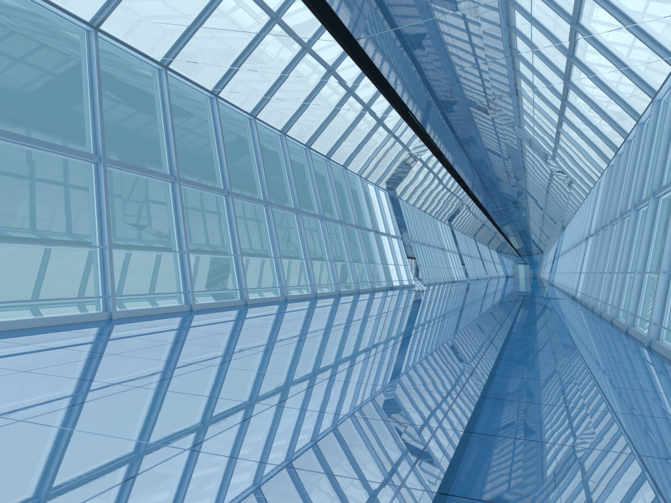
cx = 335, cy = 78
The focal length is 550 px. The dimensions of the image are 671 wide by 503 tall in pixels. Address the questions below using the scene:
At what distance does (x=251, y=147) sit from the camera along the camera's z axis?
1559 inches

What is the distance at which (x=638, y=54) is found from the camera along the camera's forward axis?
9.08 meters

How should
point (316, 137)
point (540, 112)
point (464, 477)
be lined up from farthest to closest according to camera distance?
1. point (316, 137)
2. point (540, 112)
3. point (464, 477)

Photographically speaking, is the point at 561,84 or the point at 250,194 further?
the point at 250,194

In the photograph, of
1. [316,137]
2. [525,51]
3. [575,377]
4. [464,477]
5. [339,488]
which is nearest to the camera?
[339,488]

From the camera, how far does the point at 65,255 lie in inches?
1725

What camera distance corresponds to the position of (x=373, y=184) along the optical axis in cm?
2394

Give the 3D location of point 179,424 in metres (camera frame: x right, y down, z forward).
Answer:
(-0.83, 1.85, 2.96)

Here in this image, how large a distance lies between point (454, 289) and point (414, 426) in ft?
79.3

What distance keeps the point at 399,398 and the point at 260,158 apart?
35.6ft

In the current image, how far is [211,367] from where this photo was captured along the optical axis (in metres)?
4.54

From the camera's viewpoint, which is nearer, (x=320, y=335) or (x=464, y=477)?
(x=464, y=477)

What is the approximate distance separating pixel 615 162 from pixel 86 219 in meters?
40.3

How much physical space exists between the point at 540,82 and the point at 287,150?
8.59 m

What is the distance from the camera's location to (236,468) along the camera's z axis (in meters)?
2.37

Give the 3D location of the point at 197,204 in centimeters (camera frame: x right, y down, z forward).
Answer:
(-969, 885, 3897)

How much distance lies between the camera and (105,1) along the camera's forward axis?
7.77 metres

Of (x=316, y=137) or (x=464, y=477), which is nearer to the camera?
(x=464, y=477)

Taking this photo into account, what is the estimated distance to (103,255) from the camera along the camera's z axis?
7971mm

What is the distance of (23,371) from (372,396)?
8.39ft

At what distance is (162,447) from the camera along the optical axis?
260cm

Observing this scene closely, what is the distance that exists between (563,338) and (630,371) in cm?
256

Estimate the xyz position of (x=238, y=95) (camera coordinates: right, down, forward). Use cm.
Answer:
(-214, 37, 1227)
